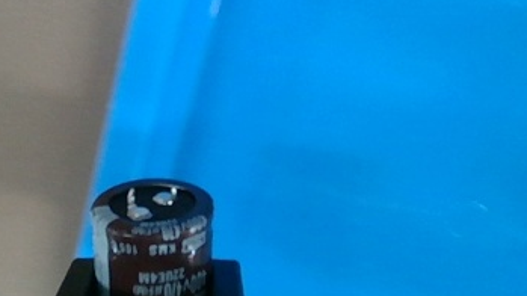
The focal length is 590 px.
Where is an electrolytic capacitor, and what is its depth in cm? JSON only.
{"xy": [151, 280], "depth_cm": 13.4}
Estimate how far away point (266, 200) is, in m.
0.226
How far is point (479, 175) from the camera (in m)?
0.215
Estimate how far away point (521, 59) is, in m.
0.198
